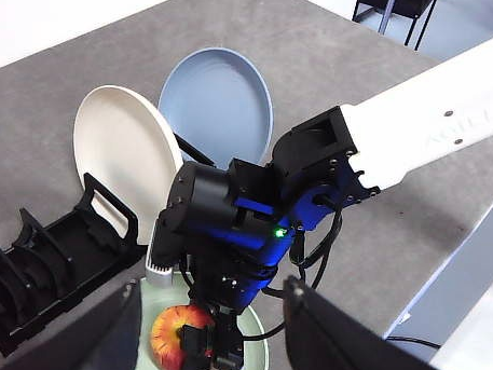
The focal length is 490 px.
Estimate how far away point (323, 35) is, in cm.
101.1
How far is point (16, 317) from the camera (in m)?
0.546
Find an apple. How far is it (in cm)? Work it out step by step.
Pixel: (165, 340)
Endpoints: (157, 362), (194, 305)
Apparent span = sqrt((194 - 157)^2 + (362 - 305)^2) = 68 px
Actual span ≈ 6.5 cm
Distance = focal length * actual span / apparent span = 490 * 6.5 / 68 = 46.8 cm
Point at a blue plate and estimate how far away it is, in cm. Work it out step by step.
Pixel: (216, 105)
Endpoints: (192, 145), (254, 67)
Apparent span = sqrt((254 - 192)^2 + (145 - 67)^2) = 100 px
Actual span ≈ 14.3 cm
Distance = focal length * actual span / apparent span = 490 * 14.3 / 100 = 70.1 cm
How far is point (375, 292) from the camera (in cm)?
61.4
